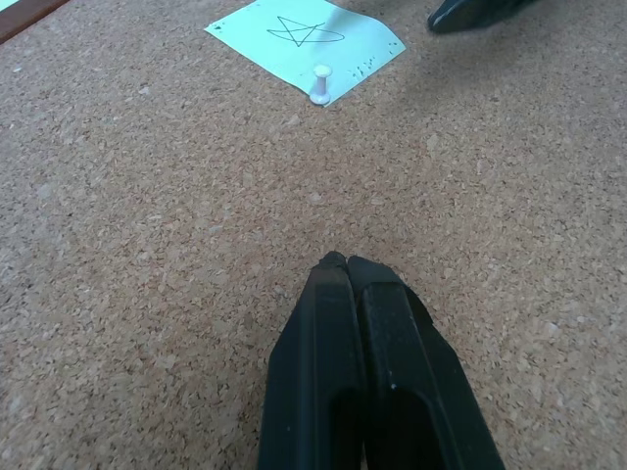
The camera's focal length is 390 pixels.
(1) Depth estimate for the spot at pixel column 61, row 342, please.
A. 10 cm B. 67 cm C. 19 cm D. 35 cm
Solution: A.
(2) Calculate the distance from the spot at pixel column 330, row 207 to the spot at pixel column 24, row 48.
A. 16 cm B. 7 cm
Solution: A.
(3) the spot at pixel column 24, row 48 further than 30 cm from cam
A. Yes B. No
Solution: B.
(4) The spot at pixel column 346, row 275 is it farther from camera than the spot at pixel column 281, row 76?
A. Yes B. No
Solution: B.
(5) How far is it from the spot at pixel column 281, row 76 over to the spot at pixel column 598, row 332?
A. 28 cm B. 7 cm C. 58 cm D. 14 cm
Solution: D.
